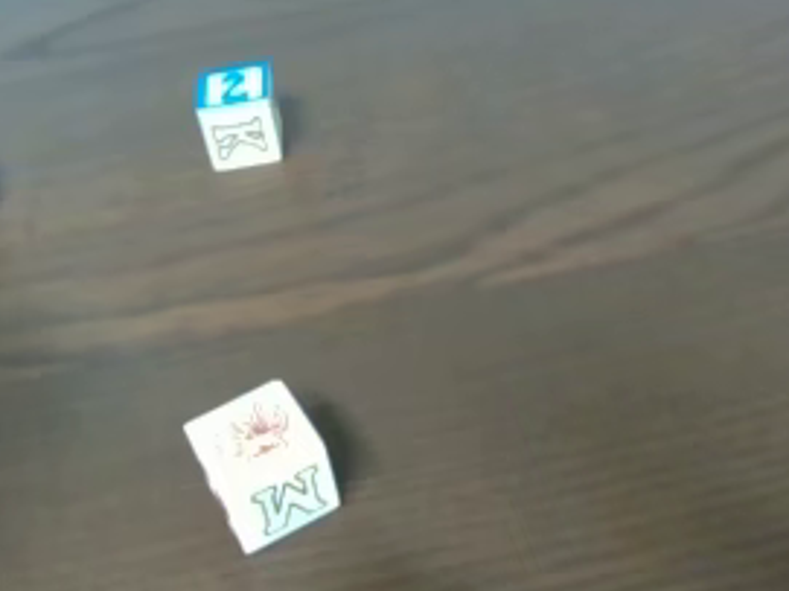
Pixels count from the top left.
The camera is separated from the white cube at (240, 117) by 37.2 centimetres.
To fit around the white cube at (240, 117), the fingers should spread 3.1 centimetres.
